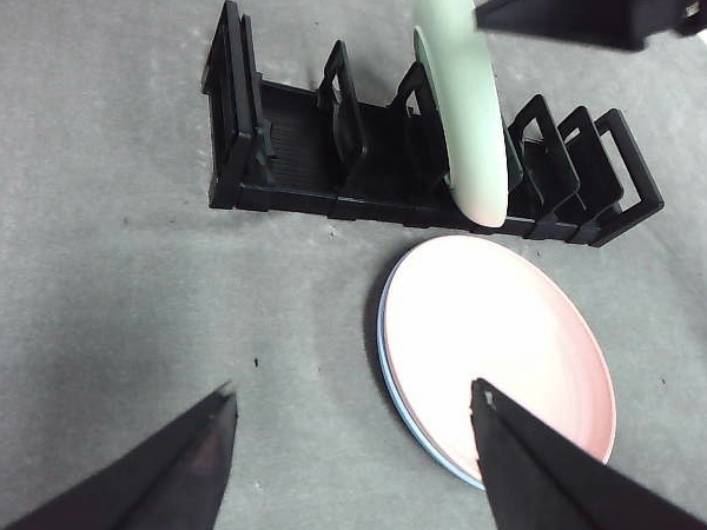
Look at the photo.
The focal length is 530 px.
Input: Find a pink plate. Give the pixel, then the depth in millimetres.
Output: [500, 340], 436 mm
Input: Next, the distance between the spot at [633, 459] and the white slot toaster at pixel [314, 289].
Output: no white slot toaster visible
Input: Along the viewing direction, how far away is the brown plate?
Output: no brown plate in this image
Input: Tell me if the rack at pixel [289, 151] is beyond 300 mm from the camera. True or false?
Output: true
